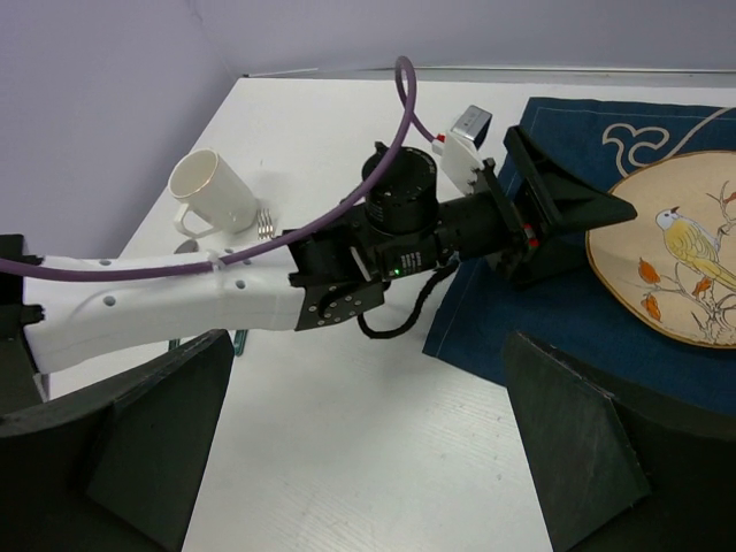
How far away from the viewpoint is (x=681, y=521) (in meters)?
0.064

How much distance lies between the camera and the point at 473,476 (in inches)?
16.07

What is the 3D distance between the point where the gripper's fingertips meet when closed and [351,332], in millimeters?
381

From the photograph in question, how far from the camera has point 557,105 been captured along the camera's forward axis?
0.562 metres

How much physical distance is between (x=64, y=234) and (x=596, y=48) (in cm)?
82.8

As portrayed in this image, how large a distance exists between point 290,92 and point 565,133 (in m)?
0.483

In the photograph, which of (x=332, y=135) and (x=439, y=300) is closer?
(x=439, y=300)

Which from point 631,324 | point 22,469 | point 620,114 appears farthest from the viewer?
point 620,114

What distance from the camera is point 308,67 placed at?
2.735ft

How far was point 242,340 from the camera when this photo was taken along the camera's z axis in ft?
1.900

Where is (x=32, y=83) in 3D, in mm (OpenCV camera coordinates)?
(-481, -277, 650)

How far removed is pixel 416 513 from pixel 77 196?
0.704m

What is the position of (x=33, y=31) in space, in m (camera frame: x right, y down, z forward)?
(-0.469, -0.345, 0.637)

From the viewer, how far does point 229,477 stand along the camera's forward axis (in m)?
0.501

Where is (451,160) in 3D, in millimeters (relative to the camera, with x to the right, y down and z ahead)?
(84, -110, 437)

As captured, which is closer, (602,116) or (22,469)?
(22,469)

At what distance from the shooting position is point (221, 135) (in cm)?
82.4

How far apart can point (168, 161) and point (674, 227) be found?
0.810 metres

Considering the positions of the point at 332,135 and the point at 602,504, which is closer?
the point at 602,504

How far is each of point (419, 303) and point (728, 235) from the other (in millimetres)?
296

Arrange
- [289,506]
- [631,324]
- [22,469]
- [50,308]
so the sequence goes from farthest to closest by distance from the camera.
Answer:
1. [289,506]
2. [631,324]
3. [50,308]
4. [22,469]

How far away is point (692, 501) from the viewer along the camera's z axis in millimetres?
61

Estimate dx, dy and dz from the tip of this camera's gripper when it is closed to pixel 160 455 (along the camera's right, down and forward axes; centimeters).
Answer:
(-4.5, 2.0, -4.9)

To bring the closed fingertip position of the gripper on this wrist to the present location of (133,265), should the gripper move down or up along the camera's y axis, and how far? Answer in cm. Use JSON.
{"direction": "up", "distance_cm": 2.7}

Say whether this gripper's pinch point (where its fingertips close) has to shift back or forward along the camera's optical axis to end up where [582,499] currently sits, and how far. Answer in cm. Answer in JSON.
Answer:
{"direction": "back", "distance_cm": 5.7}

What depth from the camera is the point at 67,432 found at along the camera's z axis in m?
0.070

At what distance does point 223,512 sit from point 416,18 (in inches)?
26.77
